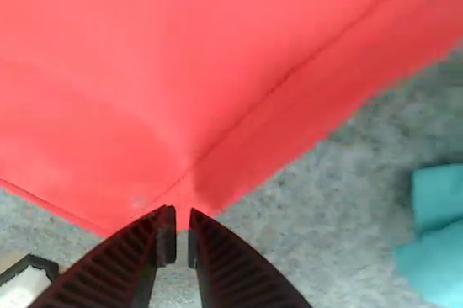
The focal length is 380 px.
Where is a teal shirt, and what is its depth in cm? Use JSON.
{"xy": [437, 232], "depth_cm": 13.5}
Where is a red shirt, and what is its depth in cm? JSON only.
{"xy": [159, 62], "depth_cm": 13.4}
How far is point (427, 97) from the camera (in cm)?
12.7
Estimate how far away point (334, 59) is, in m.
0.12
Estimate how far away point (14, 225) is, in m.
0.20
